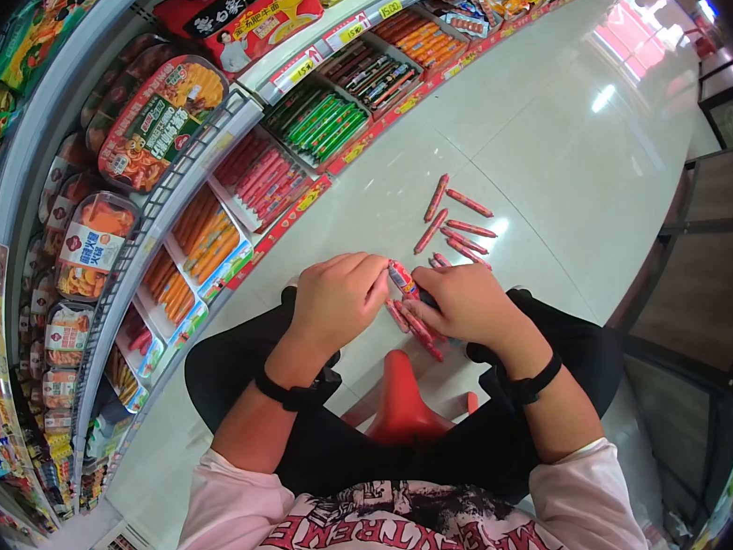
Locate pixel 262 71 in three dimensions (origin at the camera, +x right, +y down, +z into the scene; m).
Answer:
(-0.159, -0.317, 0.345)

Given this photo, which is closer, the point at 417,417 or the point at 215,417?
the point at 215,417

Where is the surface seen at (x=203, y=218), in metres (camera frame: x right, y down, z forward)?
(-0.455, -0.162, 0.705)

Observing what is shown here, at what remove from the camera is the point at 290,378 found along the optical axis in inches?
12.31

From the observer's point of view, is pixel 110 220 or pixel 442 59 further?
pixel 442 59

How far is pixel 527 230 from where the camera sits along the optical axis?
2.776 ft

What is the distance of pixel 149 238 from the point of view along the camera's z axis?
39.7cm

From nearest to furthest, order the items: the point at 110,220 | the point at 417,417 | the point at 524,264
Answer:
the point at 110,220, the point at 417,417, the point at 524,264

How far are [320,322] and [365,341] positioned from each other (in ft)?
1.890

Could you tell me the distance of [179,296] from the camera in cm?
73.6

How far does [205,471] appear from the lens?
0.270m

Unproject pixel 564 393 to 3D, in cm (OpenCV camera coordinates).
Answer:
(24.1, 14.1, 26.8)

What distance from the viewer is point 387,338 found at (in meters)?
0.868

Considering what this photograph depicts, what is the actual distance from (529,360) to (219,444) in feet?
1.338

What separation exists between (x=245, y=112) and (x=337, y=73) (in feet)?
1.407

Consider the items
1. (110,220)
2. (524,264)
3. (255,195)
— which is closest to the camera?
(110,220)

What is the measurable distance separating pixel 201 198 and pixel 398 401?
0.752 metres

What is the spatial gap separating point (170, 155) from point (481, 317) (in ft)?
1.631

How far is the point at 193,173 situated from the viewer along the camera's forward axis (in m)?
0.383

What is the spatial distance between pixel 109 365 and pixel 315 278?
40.64 inches

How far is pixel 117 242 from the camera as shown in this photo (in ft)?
1.159

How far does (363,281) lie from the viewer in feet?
1.009

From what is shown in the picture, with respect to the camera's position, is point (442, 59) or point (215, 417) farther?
point (442, 59)
